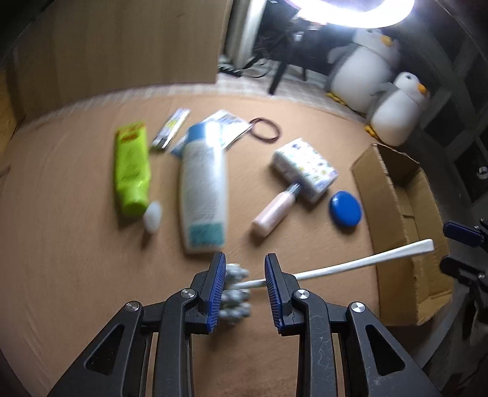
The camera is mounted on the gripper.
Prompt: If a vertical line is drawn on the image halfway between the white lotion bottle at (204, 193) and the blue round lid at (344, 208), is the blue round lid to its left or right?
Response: right

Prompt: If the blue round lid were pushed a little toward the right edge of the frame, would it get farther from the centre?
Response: yes

